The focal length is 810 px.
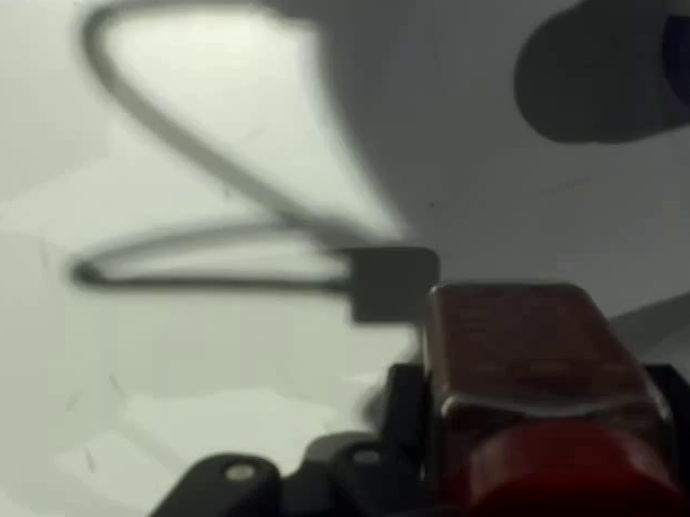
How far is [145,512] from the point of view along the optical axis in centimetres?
30.9

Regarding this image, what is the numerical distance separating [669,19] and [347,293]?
13.1 centimetres

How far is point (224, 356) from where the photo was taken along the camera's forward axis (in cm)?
28.5

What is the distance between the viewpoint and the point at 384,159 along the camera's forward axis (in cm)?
25.9

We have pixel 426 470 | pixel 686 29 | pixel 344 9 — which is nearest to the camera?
pixel 426 470

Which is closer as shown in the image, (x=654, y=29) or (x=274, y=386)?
(x=654, y=29)

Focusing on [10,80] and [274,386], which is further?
[274,386]

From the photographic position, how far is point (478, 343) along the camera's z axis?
164 mm

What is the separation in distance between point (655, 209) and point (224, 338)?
152 millimetres

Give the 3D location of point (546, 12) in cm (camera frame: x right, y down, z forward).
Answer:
(6.0, -7.3, 24.3)

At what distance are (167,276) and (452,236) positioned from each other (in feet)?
0.316

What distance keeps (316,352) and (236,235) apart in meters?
0.051

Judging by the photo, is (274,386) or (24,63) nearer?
(24,63)

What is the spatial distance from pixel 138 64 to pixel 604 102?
14.3cm

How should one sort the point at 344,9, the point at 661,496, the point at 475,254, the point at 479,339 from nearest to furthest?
the point at 661,496 → the point at 479,339 → the point at 344,9 → the point at 475,254

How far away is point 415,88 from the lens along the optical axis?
25.1 centimetres

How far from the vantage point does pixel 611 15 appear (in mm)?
242

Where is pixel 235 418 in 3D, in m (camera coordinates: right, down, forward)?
(-0.040, 0.059, 0.294)

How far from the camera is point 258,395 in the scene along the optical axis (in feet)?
0.953

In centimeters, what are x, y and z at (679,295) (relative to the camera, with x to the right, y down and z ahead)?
(11.6, 1.3, 27.4)

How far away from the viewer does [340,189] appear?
0.263 meters

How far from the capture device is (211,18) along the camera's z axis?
9.64 inches

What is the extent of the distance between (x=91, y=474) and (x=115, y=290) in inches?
3.03
